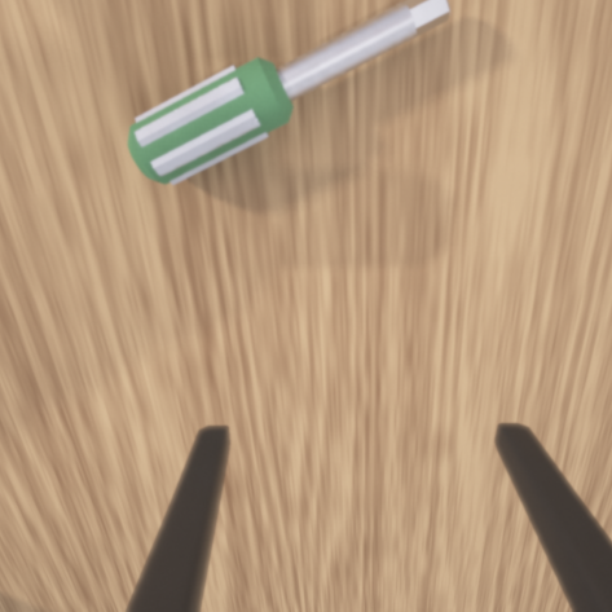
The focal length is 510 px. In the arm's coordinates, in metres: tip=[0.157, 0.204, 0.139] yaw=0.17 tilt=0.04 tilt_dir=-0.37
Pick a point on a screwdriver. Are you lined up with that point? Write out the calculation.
Screwdriver: pixel (264, 93)
Going straight down, the gripper lands at: (323, 233)
Gap right in the picture ≈ -0.017 m
Gap up in the picture ≈ 0.047 m
Picture right, in the arm's axes = (cos(yaw), sin(yaw)) = (cos(0.17), sin(0.17)) = (0.986, 0.169)
Picture up, in the arm's axes = (-sin(yaw), cos(yaw)) = (-0.169, 0.986)
Move = gap right · picture right + gap up · picture up = -0.017 · (0.986, 0.169) + 0.047 · (-0.169, 0.986) = (-0.025, 0.043) m
New position = tip + move = (0.157, 0.204) + (-0.025, 0.043) = (0.132, 0.247) m
Distance to move = √((-0.025)² + 0.043²) = 0.050 m
Lined up (within 0.02 m)? 0.050 ≥ 0.02, so no
